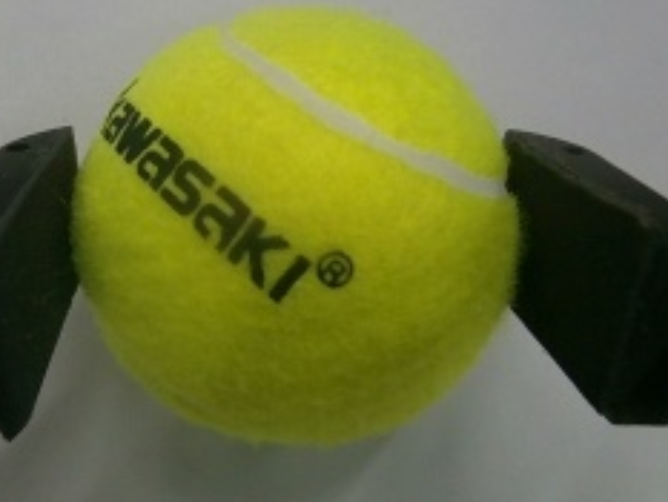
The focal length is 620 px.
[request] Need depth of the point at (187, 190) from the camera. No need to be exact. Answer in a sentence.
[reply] It's roughly 8 centimeters from the lens.
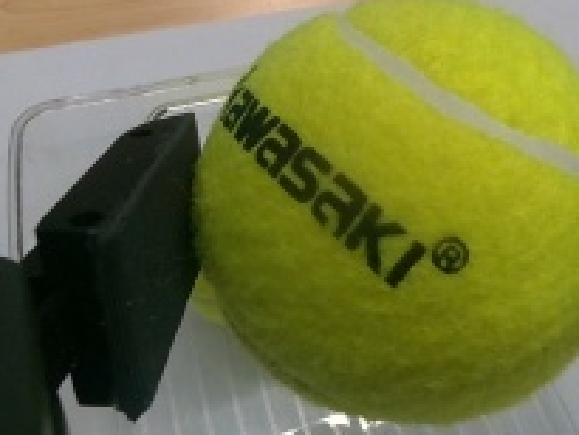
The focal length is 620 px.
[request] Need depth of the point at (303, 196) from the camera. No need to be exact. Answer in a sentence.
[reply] It's roughly 9 centimeters from the lens.
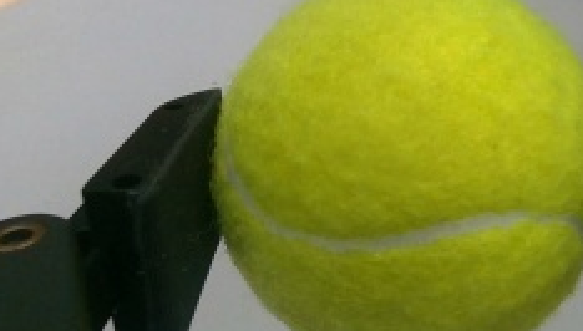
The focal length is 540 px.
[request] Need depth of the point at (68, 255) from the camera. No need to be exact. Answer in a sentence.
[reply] It's roughly 7 centimeters from the lens.
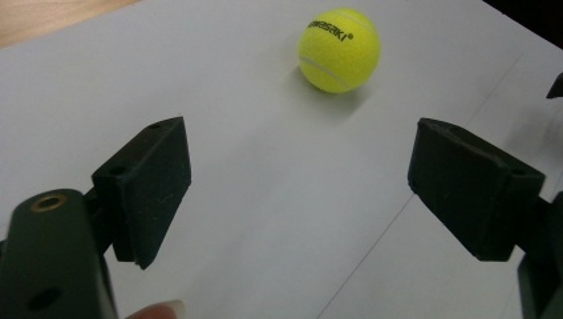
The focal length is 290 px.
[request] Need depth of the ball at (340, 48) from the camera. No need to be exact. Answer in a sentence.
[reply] It's roughly 21 centimeters from the lens.
